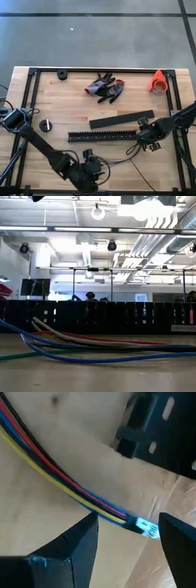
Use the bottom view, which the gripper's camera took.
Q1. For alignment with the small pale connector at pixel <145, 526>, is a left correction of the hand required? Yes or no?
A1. No

